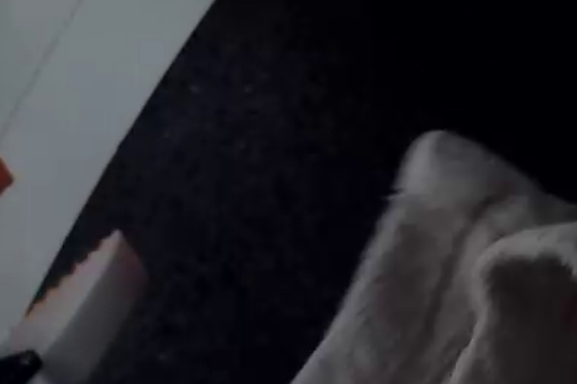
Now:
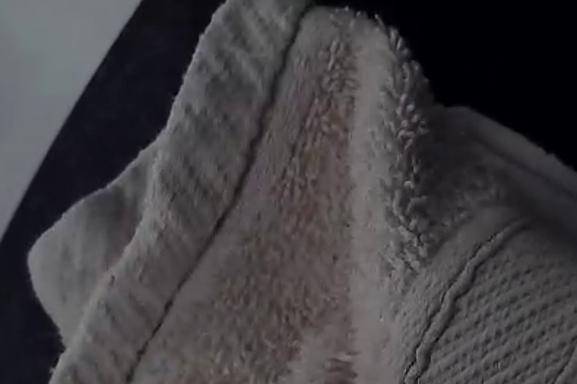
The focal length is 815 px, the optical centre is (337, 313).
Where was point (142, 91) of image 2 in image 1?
[241, 108]
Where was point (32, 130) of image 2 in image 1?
[67, 113]
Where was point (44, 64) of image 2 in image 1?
[70, 39]
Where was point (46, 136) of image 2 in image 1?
[88, 124]
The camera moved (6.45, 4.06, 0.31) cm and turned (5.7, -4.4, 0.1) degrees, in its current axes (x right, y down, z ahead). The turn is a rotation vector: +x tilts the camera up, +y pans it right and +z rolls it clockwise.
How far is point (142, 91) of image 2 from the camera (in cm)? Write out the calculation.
In image 1: (241, 108)
Lens distortion: too large to triangulate
Depth by eye: about 30.4 cm
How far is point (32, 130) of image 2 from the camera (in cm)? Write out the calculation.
In image 1: (67, 113)
Lens distortion: too large to triangulate
Depth by eye: about 46.0 cm
